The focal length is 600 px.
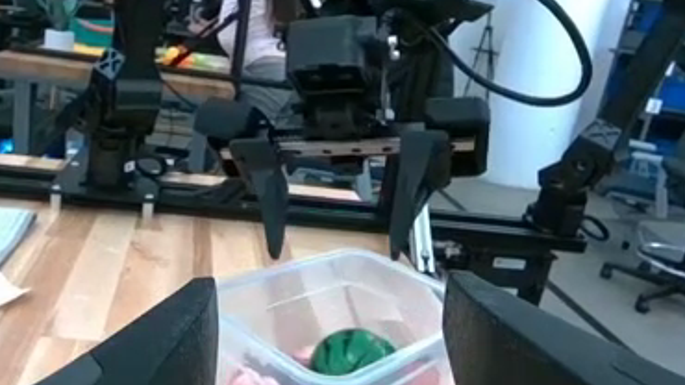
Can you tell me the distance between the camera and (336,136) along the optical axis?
15.77 inches

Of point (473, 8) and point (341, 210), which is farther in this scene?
point (341, 210)

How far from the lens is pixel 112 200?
2.248 feet

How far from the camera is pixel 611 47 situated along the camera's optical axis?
484.0 centimetres

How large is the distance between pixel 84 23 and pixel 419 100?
72.15 inches

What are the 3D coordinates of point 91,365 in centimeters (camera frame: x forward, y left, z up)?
(6.8, 3.0, -2.1)

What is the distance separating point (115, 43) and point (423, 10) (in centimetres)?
39.4

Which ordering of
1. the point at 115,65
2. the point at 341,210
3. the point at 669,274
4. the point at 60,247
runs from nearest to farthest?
the point at 60,247 < the point at 115,65 < the point at 341,210 < the point at 669,274

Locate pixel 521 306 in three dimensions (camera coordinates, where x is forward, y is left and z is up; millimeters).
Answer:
(93, -26, -17)

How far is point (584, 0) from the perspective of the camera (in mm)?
4465

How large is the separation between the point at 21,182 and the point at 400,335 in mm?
498

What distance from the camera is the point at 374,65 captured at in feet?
1.210

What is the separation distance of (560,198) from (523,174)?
4.272m

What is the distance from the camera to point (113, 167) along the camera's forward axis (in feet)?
2.289

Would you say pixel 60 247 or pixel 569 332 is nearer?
pixel 569 332

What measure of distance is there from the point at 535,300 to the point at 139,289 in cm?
56.8

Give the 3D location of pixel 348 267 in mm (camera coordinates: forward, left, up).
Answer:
(468, -4, -58)

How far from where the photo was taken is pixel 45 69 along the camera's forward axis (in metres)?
1.795

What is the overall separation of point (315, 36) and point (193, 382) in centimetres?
30.1

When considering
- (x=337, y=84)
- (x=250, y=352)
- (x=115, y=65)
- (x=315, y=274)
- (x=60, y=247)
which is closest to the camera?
(x=250, y=352)

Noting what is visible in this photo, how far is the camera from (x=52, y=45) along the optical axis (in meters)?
2.009

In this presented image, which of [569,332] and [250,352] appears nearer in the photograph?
[569,332]

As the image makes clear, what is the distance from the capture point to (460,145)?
0.400 m
